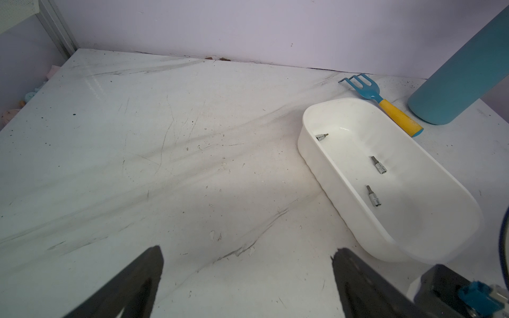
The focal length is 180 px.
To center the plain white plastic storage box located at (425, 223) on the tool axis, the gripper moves 27 centimeters right and 12 centimeters down.
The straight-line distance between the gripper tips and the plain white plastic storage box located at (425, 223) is 33 centimeters.
